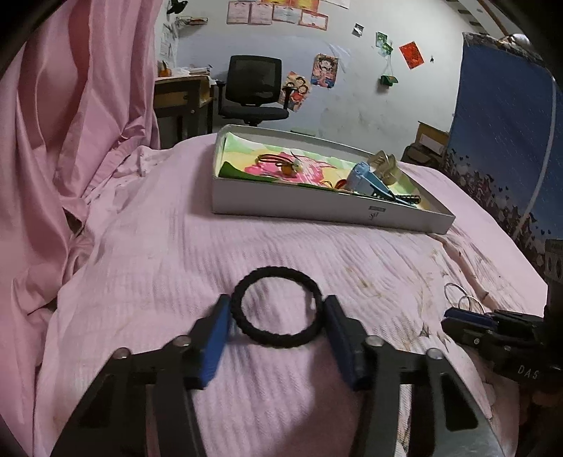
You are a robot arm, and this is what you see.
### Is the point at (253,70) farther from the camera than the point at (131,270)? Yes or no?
yes

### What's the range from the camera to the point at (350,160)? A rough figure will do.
17 in

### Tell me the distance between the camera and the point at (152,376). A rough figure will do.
2 in

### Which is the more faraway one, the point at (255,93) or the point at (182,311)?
the point at (255,93)

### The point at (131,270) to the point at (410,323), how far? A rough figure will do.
7 in

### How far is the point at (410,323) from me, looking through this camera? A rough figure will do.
4 in

